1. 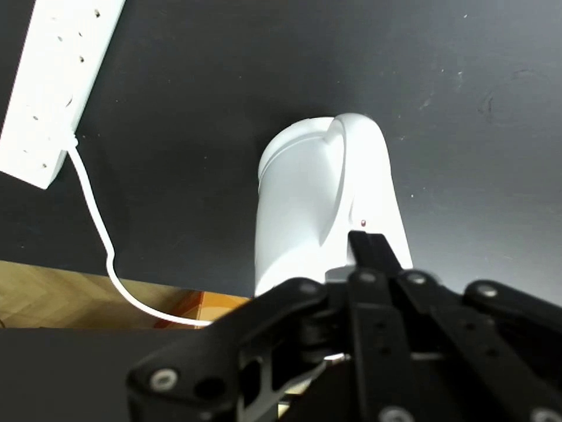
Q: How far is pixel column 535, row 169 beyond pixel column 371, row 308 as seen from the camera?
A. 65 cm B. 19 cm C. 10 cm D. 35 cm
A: D.
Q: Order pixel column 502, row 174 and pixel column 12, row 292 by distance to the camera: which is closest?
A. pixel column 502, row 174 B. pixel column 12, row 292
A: A.
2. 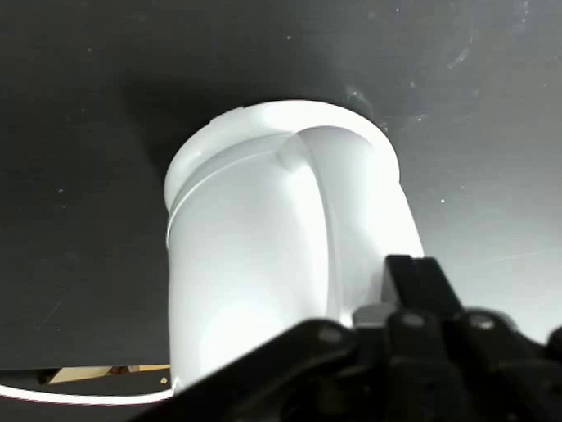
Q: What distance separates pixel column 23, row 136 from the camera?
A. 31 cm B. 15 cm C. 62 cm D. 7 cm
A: A.
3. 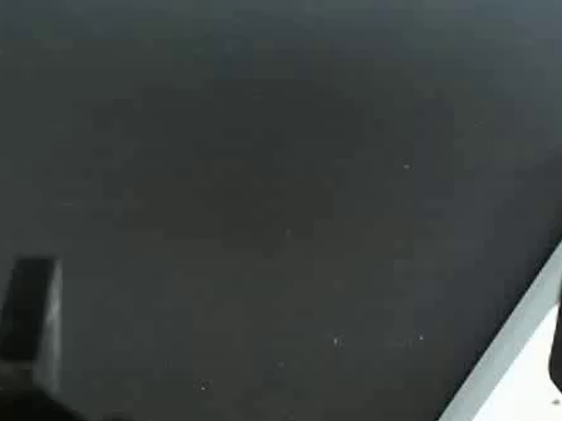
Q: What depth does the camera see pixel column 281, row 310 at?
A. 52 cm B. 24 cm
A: A.
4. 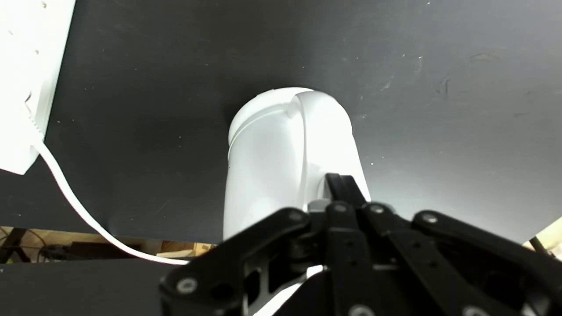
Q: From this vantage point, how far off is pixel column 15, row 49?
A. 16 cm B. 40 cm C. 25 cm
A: C.
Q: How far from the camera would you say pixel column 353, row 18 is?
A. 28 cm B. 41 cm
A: A.
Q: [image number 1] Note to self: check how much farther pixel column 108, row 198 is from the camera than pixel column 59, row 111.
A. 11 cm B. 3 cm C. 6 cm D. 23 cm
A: A.
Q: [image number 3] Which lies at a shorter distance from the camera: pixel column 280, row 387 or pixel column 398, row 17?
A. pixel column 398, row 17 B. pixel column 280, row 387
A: A.
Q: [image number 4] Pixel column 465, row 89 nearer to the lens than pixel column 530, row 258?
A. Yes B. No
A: B.
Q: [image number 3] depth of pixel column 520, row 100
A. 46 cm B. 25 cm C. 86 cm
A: A.
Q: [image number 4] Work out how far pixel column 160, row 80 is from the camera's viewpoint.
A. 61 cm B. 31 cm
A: B.
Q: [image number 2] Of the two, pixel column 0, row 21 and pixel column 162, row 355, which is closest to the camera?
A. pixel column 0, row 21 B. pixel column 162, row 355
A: A.
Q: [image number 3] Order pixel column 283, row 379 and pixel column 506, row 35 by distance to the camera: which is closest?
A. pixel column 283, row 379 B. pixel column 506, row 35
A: B.
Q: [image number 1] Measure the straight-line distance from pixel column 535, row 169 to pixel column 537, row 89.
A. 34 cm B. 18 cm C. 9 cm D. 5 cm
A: C.
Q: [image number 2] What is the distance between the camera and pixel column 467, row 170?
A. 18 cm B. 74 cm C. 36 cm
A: C.
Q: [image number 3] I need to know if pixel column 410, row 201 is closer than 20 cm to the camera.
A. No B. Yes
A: A.
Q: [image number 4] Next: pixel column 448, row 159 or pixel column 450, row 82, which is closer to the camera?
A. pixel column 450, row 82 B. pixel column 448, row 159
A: A.
